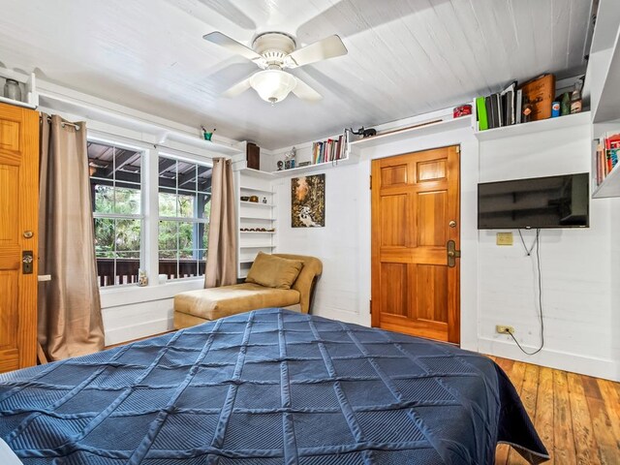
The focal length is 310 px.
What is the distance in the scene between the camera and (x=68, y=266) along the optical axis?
2830mm

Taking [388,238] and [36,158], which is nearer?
[36,158]

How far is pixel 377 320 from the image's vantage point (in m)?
3.75

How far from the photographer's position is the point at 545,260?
2.72 m

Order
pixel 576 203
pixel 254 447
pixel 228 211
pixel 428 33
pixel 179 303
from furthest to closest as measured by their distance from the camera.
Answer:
1. pixel 228 211
2. pixel 179 303
3. pixel 576 203
4. pixel 428 33
5. pixel 254 447

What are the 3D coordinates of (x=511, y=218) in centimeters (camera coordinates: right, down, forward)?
(183, -13, 277)

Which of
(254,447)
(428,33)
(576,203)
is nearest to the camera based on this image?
(254,447)

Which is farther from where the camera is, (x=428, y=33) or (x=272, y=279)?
(x=272, y=279)

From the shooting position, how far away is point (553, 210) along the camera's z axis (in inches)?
102

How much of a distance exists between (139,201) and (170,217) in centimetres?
40

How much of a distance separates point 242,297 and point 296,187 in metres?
1.99

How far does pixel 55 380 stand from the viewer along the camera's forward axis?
113 cm

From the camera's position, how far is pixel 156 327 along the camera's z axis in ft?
11.6

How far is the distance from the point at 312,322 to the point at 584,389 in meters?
2.15

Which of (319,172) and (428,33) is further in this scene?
(319,172)

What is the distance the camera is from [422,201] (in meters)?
3.44

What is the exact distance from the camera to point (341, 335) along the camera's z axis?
165 cm

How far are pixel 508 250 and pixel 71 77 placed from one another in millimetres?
4287

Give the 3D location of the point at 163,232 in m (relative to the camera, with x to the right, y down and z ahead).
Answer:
(-1.82, 0.01, 3.79)

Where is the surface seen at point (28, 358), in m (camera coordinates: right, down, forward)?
(-2.21, 0.99, 2.40)

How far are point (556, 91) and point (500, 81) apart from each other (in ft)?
1.65

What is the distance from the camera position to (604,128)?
7.41 feet

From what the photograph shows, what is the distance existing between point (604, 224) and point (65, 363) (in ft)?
12.0
